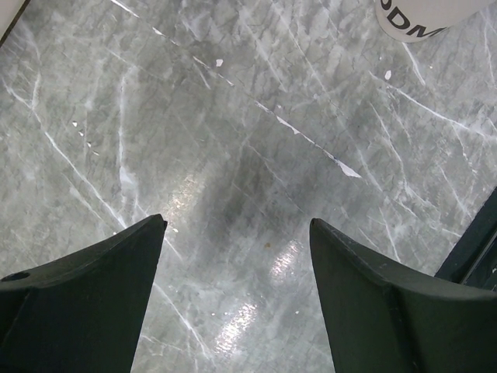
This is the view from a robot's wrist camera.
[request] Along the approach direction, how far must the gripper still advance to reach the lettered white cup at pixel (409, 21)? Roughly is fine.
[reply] 16 cm
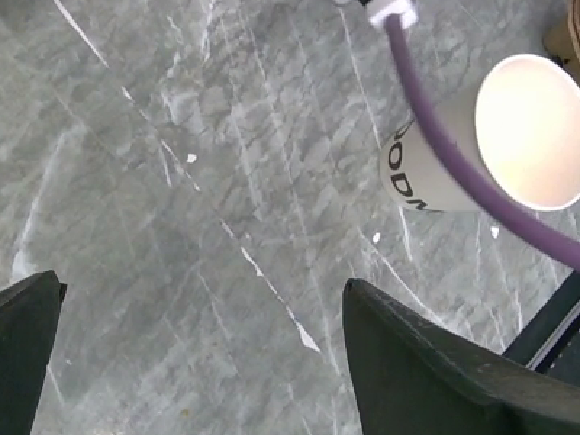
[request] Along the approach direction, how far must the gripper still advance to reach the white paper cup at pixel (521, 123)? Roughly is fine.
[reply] 18 cm
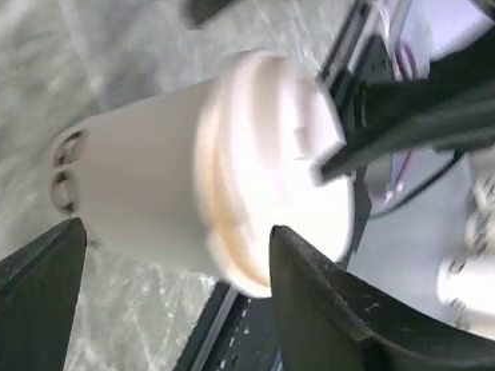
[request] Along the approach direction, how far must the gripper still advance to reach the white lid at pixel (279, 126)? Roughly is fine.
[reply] 4 cm
